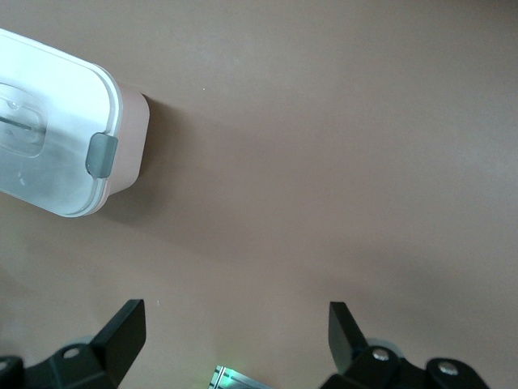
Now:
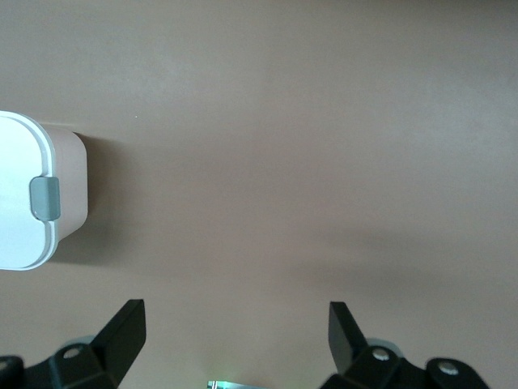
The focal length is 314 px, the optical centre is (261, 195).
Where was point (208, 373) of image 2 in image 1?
[219, 356]
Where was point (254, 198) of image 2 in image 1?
[304, 196]
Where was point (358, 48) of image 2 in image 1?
[455, 57]
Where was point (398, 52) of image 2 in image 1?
[501, 69]
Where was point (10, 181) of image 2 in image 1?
[77, 130]
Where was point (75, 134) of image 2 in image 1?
[143, 95]
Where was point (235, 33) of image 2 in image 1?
[322, 20]
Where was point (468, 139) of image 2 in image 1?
out of view
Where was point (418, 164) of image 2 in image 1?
[492, 198]
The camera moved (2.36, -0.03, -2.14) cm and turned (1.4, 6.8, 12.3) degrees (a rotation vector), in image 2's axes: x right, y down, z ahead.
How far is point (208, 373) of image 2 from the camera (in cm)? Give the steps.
Same point in image 1: (219, 356)
Lens distortion: small
Corrected for the turn = (219, 356) rotated by (-1.4, -6.8, -12.3) degrees = (217, 378)
Disparity in x = 217 − 208 = 9 px, too small to triangulate
Estimated depth ≈ 67.7 cm
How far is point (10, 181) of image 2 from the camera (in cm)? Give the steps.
Same point in image 1: (77, 130)
Lens distortion: small
Corrected for the turn = (77, 130) rotated by (-1.4, -6.8, -12.3) degrees = (14, 181)
Disparity in x = 14 − 10 = 4 px, too small to triangulate
Estimated depth ≈ 45.2 cm
